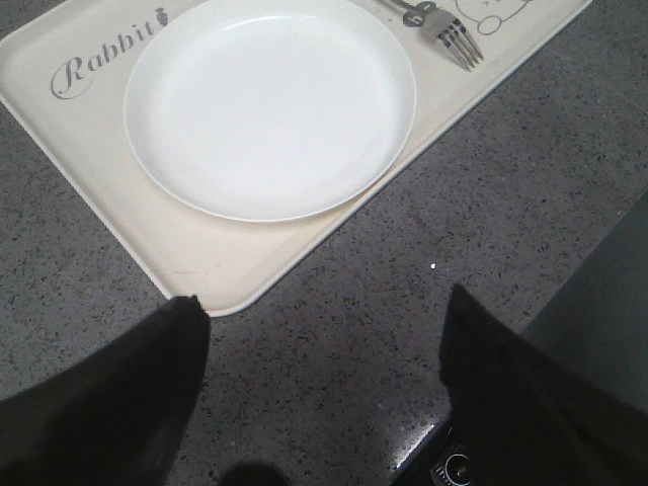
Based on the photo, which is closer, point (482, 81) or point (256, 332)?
point (256, 332)

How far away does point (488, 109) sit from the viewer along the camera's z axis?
0.334m

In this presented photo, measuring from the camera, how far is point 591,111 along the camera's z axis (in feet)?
1.087

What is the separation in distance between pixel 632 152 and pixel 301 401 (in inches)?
10.05

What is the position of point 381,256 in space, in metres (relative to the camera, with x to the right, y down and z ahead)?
(0.033, 0.021, 0.291)

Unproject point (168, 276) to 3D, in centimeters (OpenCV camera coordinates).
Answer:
(-9.0, 3.2, 28.6)

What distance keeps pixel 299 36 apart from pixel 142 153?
141mm

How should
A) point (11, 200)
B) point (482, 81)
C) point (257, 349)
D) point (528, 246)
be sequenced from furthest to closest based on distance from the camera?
1. point (482, 81)
2. point (11, 200)
3. point (528, 246)
4. point (257, 349)

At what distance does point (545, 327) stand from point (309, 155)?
0.170 m

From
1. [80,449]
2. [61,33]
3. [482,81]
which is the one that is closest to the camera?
[80,449]

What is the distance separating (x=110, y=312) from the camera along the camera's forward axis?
0.280 m

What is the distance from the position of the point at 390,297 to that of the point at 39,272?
203 mm

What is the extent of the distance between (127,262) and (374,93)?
7.50 inches

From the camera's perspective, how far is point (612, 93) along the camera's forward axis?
33.7 centimetres

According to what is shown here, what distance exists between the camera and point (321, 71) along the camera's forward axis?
346 mm

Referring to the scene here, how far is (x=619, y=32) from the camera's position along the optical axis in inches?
14.17

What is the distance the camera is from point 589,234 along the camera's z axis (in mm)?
295

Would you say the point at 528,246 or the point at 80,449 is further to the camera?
the point at 528,246

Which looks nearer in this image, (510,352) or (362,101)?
(510,352)

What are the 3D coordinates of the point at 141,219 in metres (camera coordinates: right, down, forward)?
(-0.112, -0.001, 0.303)

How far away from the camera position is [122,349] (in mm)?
86

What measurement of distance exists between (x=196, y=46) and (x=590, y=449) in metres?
0.350

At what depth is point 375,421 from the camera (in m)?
0.252
